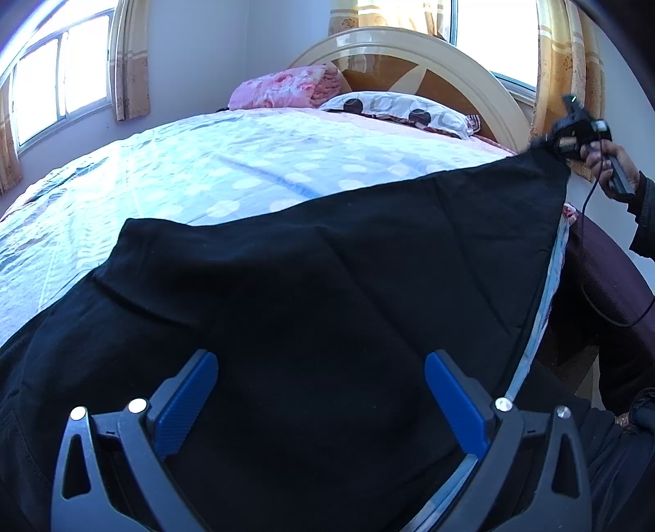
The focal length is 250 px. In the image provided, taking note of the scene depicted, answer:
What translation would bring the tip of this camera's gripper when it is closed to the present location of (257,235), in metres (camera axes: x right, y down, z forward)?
(-0.041, -0.064, 0.029)

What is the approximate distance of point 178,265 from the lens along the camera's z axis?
0.390 ft

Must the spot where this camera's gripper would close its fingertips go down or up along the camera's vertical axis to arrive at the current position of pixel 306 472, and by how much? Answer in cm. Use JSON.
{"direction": "down", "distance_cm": 4.2}

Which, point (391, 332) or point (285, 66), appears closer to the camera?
point (391, 332)

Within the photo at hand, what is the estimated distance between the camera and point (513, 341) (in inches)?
4.84

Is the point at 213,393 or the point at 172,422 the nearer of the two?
the point at 172,422

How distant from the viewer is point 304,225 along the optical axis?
173 millimetres

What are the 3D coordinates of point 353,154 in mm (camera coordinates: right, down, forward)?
(50, -190, 344)

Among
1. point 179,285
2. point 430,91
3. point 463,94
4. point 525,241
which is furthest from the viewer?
point 430,91

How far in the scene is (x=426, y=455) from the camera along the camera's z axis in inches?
3.40

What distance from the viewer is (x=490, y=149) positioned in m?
0.425

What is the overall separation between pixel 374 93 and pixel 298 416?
1.037 meters

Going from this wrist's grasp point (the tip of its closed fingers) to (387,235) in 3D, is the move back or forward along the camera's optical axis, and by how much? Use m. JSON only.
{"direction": "forward", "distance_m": 0.043}

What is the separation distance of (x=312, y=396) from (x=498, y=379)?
10.6cm

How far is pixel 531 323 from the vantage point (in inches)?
5.14

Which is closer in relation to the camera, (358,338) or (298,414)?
(298,414)

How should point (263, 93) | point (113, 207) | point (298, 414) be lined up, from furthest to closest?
point (263, 93)
point (113, 207)
point (298, 414)

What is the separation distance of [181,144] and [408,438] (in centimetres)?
59.4

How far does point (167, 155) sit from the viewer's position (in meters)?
0.372

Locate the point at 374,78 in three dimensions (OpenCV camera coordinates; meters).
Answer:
(0.289, -1.063, 0.985)

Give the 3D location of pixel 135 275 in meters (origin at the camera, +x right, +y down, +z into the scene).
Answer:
(-0.103, -0.002, 0.113)

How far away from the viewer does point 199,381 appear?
84mm

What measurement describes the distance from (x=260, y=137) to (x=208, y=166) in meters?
0.177

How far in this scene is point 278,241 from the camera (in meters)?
0.155

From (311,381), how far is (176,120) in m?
2.327

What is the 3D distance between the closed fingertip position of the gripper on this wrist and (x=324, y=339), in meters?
0.016

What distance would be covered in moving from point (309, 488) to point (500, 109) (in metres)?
1.235
